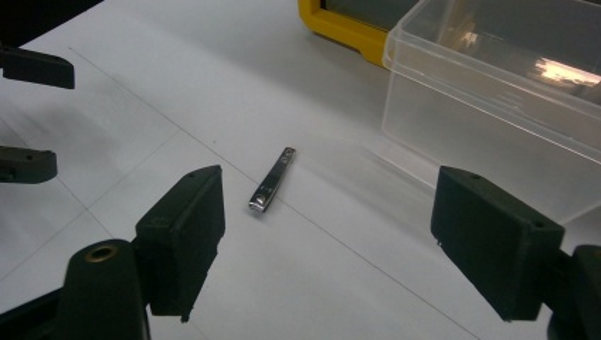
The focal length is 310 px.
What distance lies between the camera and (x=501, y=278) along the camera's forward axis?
7.5 cm

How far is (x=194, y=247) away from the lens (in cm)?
7.7

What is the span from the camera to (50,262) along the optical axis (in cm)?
20.7

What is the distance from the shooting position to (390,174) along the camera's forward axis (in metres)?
0.220

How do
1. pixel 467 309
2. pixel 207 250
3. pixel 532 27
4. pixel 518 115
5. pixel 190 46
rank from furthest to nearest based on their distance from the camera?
1. pixel 190 46
2. pixel 532 27
3. pixel 467 309
4. pixel 518 115
5. pixel 207 250

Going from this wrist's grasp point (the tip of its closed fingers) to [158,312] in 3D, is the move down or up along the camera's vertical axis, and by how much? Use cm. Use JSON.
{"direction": "down", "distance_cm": 2.7}

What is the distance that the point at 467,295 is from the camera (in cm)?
17.5

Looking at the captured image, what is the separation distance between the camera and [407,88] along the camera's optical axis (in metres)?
0.166

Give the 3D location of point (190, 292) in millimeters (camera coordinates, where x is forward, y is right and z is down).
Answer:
(74, -26, 30)

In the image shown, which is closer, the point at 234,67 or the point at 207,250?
the point at 207,250

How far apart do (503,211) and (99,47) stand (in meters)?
0.392

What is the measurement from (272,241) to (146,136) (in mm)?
145

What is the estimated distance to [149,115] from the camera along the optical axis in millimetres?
270

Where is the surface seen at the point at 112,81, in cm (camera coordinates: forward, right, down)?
(29.7, -18.2, -8.6)

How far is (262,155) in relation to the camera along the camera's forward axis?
0.239 metres

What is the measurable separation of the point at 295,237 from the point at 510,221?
0.477 ft

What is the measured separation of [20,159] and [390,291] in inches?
8.71

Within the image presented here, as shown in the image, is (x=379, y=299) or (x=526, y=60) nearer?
(x=379, y=299)

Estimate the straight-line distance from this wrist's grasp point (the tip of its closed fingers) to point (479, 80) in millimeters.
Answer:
79

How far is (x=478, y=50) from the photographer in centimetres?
24.6

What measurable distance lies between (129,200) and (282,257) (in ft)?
0.406

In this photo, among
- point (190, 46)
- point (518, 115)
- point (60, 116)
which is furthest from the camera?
point (190, 46)

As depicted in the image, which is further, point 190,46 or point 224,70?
point 190,46

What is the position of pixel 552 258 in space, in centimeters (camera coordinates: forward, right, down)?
(6.8, 5.6, 2.0)

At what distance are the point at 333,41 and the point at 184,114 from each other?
0.157 m

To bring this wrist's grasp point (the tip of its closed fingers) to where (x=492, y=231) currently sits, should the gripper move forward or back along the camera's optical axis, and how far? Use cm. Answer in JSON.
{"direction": "back", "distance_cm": 3.5}

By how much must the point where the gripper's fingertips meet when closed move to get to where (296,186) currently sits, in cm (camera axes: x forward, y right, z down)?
(11.0, -1.1, 0.5)
